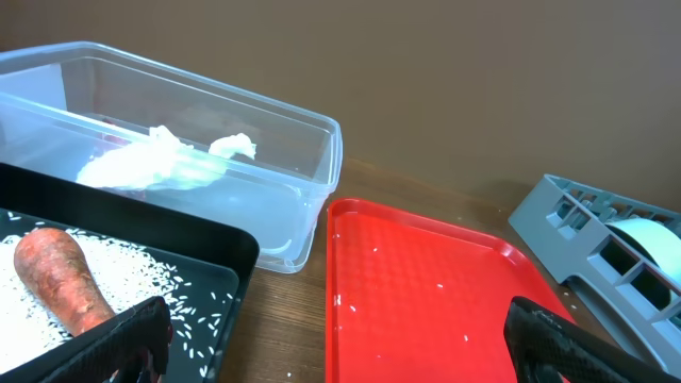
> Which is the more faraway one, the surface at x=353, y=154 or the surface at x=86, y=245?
surface at x=353, y=154
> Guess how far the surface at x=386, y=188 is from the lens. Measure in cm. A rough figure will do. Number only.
57
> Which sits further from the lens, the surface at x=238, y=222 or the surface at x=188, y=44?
surface at x=188, y=44
